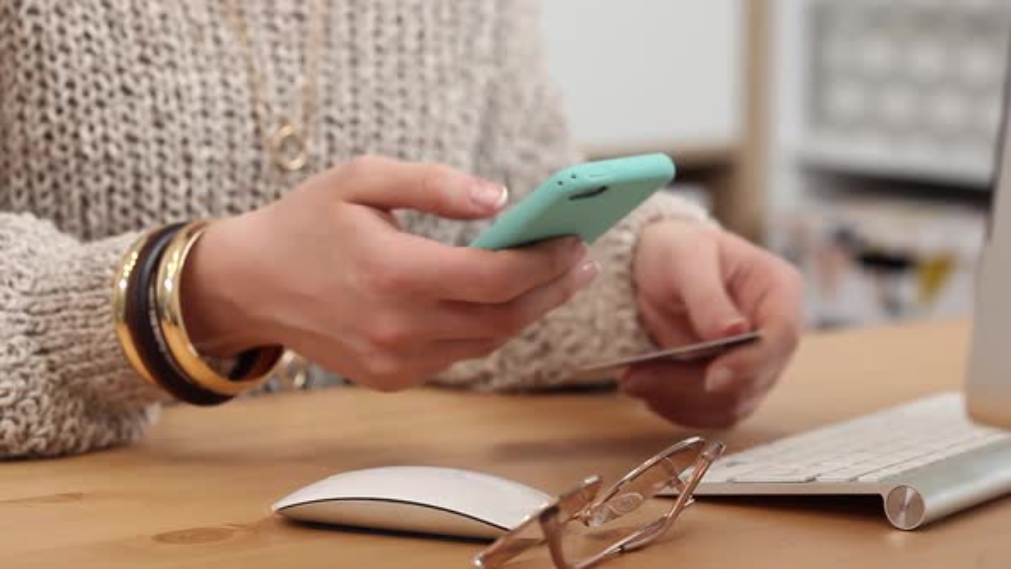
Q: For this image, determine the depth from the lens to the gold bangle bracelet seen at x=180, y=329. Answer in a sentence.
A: The gold bangle bracelet seen at x=180, y=329 sits 95.3cm from the camera.
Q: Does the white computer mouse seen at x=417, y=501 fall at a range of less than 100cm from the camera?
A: yes
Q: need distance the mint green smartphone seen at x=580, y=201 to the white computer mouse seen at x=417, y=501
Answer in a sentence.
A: Between the mint green smartphone seen at x=580, y=201 and the white computer mouse seen at x=417, y=501, the distance is 11.9cm.
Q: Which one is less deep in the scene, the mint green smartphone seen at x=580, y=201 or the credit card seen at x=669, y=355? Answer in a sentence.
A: Of the mint green smartphone seen at x=580, y=201 and the credit card seen at x=669, y=355, the lower depth value goes to the mint green smartphone.
